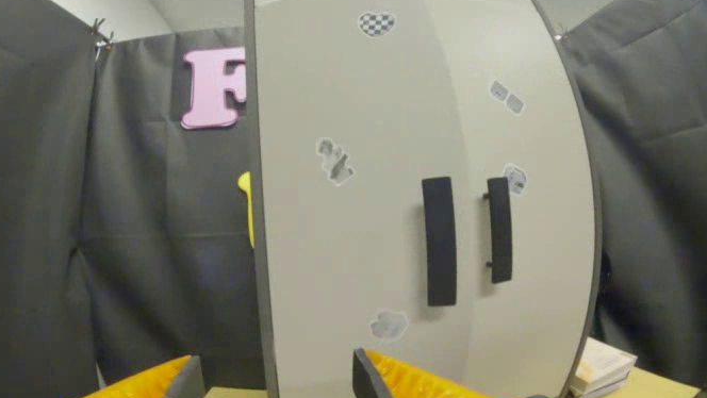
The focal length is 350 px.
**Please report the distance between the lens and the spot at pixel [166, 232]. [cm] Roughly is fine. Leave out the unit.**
84

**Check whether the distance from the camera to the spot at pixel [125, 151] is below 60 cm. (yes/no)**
No.

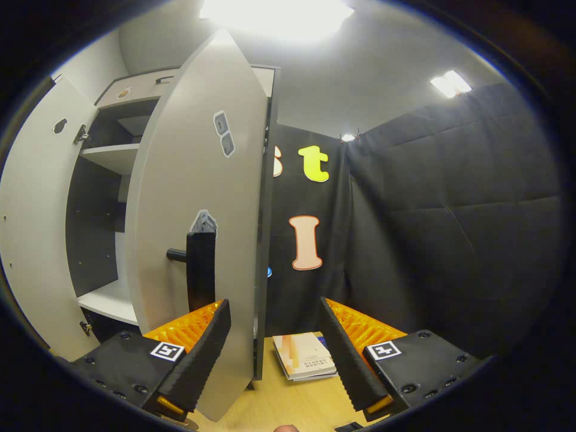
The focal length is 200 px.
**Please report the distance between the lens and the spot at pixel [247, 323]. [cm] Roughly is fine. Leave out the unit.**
29

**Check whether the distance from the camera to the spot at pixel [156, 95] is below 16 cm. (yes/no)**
No.

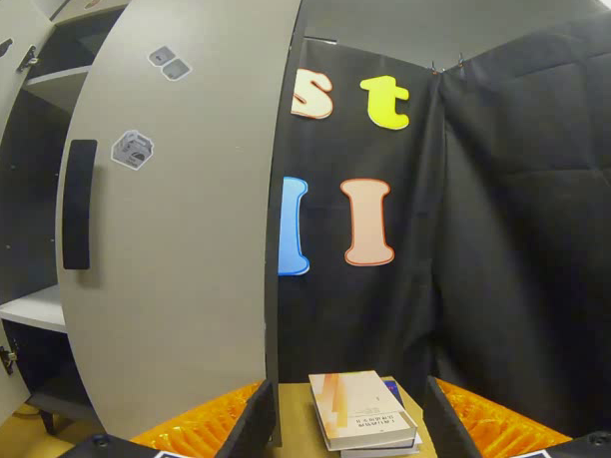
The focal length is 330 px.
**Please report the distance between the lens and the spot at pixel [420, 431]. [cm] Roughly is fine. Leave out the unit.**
56

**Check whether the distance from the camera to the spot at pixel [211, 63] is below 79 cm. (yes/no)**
Yes.

